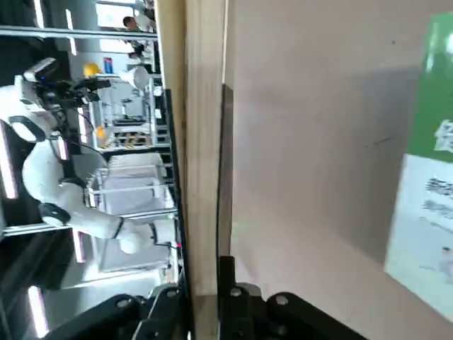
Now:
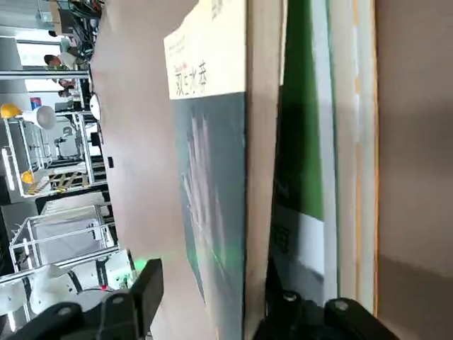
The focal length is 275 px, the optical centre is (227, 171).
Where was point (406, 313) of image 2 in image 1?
out of view
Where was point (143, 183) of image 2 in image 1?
[251, 152]
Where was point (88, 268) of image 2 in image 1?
[167, 224]
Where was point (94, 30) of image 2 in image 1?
out of view
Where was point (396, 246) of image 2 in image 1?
out of view
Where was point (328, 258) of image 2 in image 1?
out of view
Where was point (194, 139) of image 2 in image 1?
out of view
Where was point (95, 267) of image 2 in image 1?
[173, 224]
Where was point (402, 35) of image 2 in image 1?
out of view
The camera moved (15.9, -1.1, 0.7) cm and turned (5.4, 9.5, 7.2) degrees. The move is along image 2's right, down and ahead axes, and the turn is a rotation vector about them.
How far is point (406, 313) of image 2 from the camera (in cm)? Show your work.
Match in image 1: out of view, so can't triangulate
Depth by eye ≈ 13.6 cm
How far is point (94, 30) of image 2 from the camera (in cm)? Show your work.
Match in image 1: out of view, so can't triangulate
Depth by eye ≈ 115.8 cm
